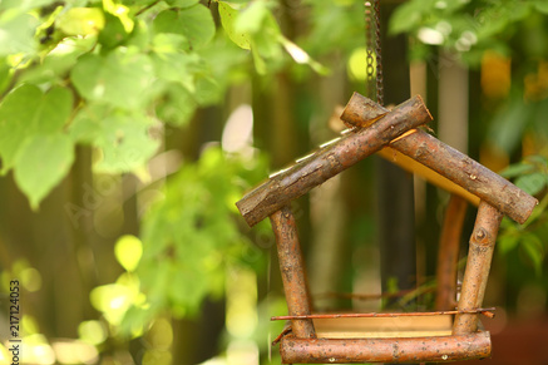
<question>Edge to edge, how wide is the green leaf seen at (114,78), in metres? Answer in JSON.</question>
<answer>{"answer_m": 0.053}</answer>
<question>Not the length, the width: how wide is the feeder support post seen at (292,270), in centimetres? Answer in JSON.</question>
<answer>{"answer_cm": 2.1}</answer>
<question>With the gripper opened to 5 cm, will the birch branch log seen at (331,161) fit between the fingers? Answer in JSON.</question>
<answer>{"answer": true}</answer>
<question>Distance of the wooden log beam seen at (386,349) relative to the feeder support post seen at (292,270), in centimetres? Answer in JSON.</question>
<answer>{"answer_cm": 11.3}</answer>
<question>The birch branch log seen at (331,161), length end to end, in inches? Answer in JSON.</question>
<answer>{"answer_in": 7.6}</answer>
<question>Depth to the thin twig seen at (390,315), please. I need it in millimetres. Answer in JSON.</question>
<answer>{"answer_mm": 833}</answer>
